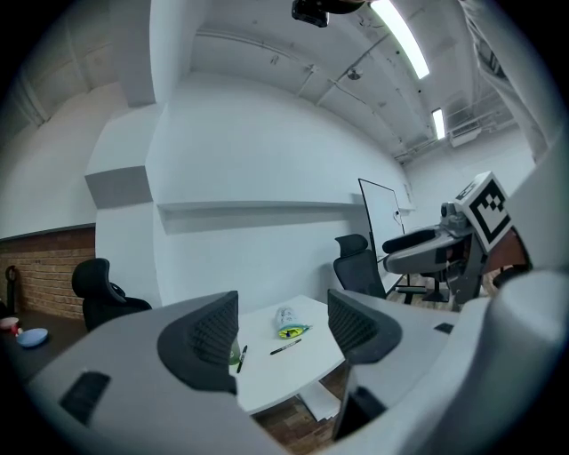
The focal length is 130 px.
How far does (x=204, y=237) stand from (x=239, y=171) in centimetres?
49.4

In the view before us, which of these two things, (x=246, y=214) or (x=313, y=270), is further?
(x=313, y=270)

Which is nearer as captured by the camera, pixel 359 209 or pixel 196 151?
pixel 196 151

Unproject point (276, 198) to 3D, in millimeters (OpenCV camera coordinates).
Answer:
(-55, -187, 903)

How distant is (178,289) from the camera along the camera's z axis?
65.6 cm

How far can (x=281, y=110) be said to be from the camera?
3.827ft

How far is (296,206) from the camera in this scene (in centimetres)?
113.0

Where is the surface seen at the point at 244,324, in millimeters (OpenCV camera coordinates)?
(-219, 542, 621)

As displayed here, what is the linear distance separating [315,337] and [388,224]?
4.907 ft

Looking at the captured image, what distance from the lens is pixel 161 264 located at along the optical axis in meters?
0.612

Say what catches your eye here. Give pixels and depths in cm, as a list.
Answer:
- pen (292, 344): 43.3 cm
- pouch (286, 322): 52.5 cm

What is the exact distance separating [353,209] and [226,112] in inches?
65.29

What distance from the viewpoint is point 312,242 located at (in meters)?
1.164

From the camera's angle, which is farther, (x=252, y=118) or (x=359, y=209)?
(x=359, y=209)

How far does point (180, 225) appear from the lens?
0.739 metres

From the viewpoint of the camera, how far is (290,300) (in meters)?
0.884

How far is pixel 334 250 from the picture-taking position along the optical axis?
1265 mm

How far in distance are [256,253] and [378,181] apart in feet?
6.894
